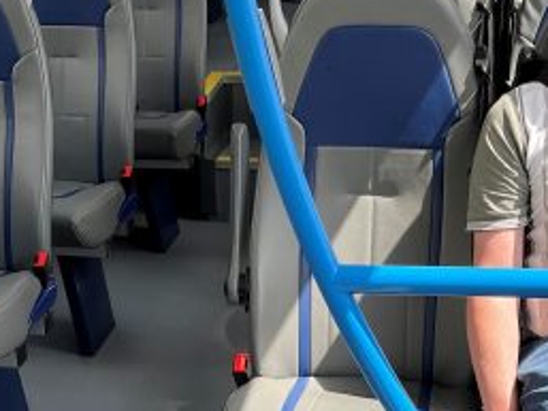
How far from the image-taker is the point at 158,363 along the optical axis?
3.08m

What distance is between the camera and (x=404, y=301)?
2129 millimetres

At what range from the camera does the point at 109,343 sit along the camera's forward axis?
320 cm

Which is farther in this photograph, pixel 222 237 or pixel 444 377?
pixel 222 237

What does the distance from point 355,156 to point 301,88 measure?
0.54 feet

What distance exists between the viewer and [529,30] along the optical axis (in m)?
2.71

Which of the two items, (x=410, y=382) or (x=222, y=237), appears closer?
(x=410, y=382)

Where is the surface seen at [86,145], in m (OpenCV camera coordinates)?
(-0.54, -0.17, 3.21)

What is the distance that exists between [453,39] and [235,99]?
125 centimetres

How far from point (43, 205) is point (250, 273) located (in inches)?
28.8

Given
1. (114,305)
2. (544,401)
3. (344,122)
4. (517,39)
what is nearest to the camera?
(544,401)

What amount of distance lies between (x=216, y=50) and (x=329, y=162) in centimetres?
337

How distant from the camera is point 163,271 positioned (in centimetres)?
364

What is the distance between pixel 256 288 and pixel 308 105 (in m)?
0.36

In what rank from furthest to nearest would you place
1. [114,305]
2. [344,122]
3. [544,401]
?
1. [114,305]
2. [344,122]
3. [544,401]

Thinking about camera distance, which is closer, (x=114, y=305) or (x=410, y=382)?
(x=410, y=382)

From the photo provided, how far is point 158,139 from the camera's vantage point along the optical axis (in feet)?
11.6

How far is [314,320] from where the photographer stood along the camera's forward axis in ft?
7.00

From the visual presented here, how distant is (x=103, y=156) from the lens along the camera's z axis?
3.21 meters

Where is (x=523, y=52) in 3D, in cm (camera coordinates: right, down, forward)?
(55, -34, 244)

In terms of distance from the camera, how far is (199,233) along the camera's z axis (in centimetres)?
393

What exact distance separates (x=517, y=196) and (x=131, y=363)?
155cm

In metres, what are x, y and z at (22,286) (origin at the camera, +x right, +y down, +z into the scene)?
(-0.57, 0.18, 2.56)
